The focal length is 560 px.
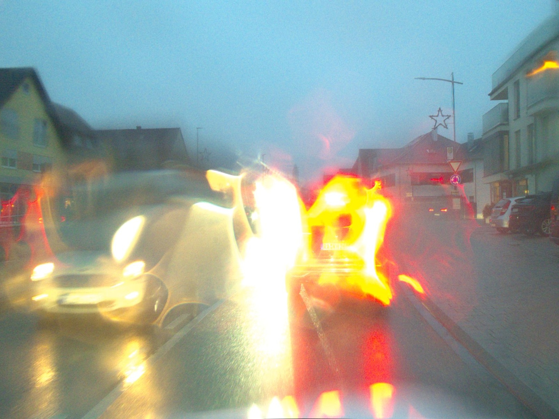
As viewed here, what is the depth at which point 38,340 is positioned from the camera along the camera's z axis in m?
7.12

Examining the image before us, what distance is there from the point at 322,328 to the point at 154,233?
403 centimetres

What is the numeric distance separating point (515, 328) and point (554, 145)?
2591 cm

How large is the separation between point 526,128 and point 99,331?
32.1 metres

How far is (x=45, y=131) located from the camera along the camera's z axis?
50003 mm

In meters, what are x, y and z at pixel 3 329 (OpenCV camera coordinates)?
(-3.62, 1.50, 7.60)

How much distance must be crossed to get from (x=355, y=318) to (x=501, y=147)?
33303 millimetres

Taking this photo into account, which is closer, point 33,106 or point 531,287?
point 531,287

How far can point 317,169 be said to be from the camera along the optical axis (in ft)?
29.7

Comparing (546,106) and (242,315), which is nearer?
(242,315)

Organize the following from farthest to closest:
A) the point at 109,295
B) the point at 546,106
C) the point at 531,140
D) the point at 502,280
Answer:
the point at 531,140, the point at 546,106, the point at 502,280, the point at 109,295

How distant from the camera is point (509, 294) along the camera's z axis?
922 cm

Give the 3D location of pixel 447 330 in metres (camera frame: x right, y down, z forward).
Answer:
(2.12, 1.45, 7.03)

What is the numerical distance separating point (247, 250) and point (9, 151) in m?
33.0

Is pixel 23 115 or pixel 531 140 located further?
pixel 23 115

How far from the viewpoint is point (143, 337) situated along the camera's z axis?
26.4ft

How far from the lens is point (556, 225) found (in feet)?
44.8

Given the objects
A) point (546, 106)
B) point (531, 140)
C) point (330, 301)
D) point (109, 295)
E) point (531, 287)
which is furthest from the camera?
point (531, 140)

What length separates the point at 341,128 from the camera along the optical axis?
8.99 meters

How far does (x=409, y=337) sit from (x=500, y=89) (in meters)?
37.0

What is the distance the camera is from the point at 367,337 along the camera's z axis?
661 centimetres

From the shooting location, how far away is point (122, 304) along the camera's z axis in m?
8.06

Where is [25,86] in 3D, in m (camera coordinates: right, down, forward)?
(-20.87, -9.66, 47.43)
